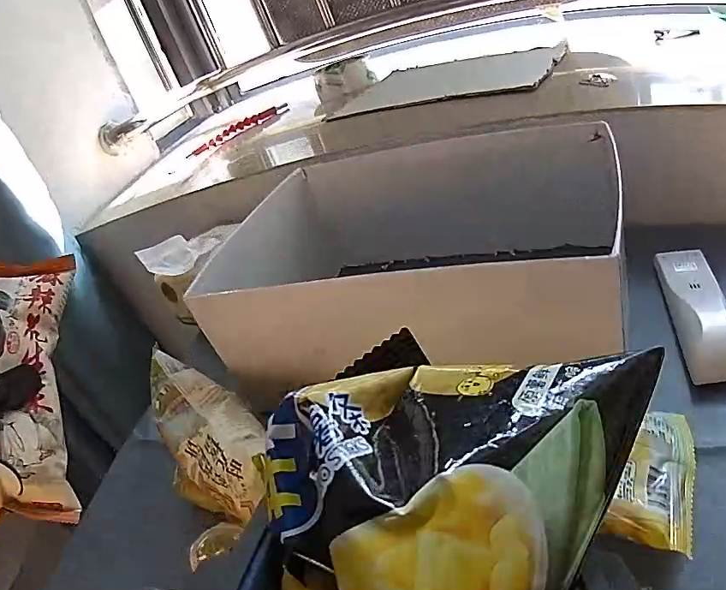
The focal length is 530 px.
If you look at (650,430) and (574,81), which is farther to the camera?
(574,81)

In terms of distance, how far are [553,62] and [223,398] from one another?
0.52m

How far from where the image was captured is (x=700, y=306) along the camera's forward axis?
309 millimetres

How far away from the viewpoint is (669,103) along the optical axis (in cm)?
38.0

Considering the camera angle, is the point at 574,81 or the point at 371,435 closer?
the point at 371,435

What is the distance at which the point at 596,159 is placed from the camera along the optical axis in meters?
0.40

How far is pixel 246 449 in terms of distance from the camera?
10.68 inches

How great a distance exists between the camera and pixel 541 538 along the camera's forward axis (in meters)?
0.07

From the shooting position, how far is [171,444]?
33.0 cm

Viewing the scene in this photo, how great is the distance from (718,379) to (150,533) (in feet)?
1.38

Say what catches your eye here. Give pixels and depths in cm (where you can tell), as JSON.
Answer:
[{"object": "window ledge", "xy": [502, 104]}, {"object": "white remote", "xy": [704, 315], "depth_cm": 29.9}, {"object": "open white box", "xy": [416, 295], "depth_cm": 28.9}]

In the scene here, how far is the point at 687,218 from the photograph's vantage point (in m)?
0.43

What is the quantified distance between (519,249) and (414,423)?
16.19 inches

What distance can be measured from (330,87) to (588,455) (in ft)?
2.51

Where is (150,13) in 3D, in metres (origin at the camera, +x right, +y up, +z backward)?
(-0.480, 0.644, -0.993)

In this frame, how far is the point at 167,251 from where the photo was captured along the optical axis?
544 mm

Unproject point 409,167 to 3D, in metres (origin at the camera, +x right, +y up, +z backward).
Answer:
(0.040, 0.115, -0.463)

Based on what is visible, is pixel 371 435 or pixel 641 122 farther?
pixel 641 122
